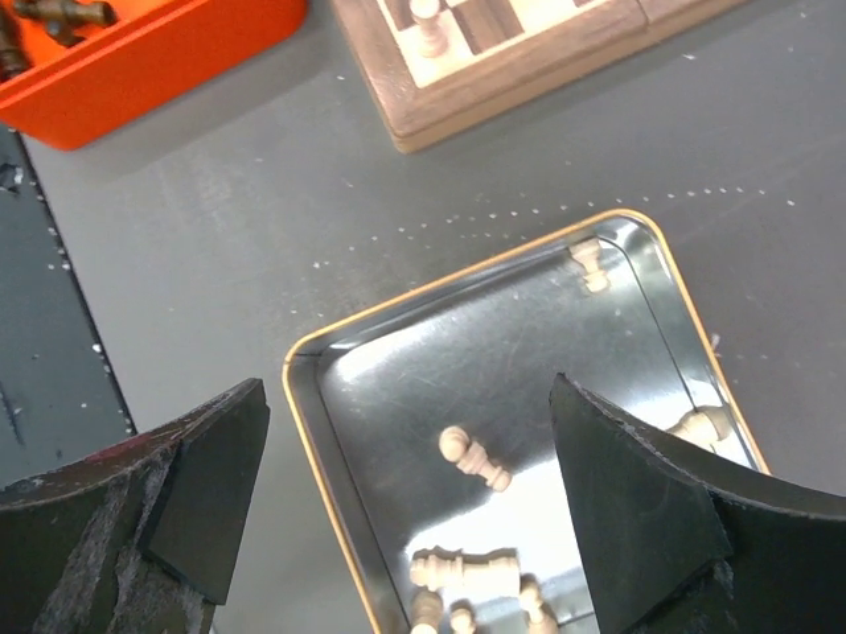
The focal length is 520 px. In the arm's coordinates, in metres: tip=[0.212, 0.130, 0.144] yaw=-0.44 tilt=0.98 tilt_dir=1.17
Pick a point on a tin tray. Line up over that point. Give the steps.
Tin tray: pixel (465, 350)
Going straight down, the gripper lands at: (426, 384)
Error right in the image ≈ 0.021 m
Error up in the image ≈ 0.018 m
Image right, in the arm's axes = (cos(yaw), sin(yaw)) = (cos(-0.44), sin(-0.44)) = (0.905, -0.426)
Image up, in the arm's axes = (-sin(yaw), cos(yaw)) = (0.426, 0.905)
Move = error right × image right + error up × image up = 0.021 × (0.905, -0.426) + 0.018 × (0.426, 0.905) = (0.027, 0.007) m
Target = tip + move = (0.212, 0.130) + (0.027, 0.007) = (0.239, 0.137) m
Distance to move = √(0.027² + 0.007²) = 0.028 m
Lined up to begin with (within 0.02 m)? 0.028 ≥ 0.02, so no
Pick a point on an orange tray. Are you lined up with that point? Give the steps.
Orange tray: pixel (81, 91)
Going straight down, the gripper lands at: (426, 384)
Error right in the image ≈ -0.183 m
Error up in the image ≈ 0.155 m
Image right, in the arm's axes = (cos(yaw), sin(yaw)) = (cos(-0.44), sin(-0.44)) = (0.905, -0.426)
Image up, in the arm's axes = (-sin(yaw), cos(yaw)) = (0.426, 0.905)
Move = error right × image right + error up × image up = -0.183 × (0.905, -0.426) + 0.155 × (0.426, 0.905) = (-0.100, 0.218) m
Target = tip + move = (0.212, 0.130) + (-0.100, 0.218) = (0.112, 0.348) m
Distance to move = √((-0.100)² + 0.218²) = 0.240 m
Lined up (within 0.02 m)? 0.240 ≥ 0.02, so no
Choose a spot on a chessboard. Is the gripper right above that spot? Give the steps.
Chessboard: pixel (447, 65)
Going straight down, the gripper lands at: (426, 384)
Error right in the image ≈ 0.012 m
Error up in the image ≈ 0.168 m
Image right, in the arm's axes = (cos(yaw), sin(yaw)) = (cos(-0.44), sin(-0.44)) = (0.905, -0.426)
Image up, in the arm's axes = (-sin(yaw), cos(yaw)) = (0.426, 0.905)
Move = error right × image right + error up × image up = 0.012 × (0.905, -0.426) + 0.168 × (0.426, 0.905) = (0.082, 0.147) m
Target = tip + move = (0.212, 0.130) + (0.082, 0.147) = (0.294, 0.277) m
Distance to move = √(0.082² + 0.147²) = 0.168 m
Lined up (within 0.02 m)? 0.168 ≥ 0.02, so no
